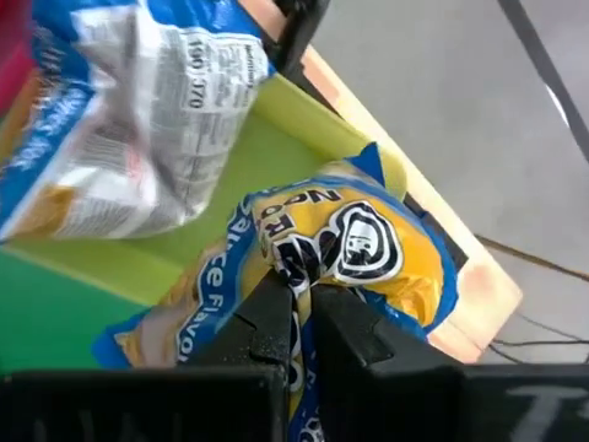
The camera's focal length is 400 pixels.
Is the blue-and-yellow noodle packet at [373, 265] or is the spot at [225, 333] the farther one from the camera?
The blue-and-yellow noodle packet at [373, 265]
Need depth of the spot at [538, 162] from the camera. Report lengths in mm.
1406 mm
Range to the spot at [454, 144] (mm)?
1260 mm
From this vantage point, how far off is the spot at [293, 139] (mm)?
272 mm
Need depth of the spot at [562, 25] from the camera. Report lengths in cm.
136.3 cm
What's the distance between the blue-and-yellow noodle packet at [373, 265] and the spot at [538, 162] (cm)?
154.7 cm
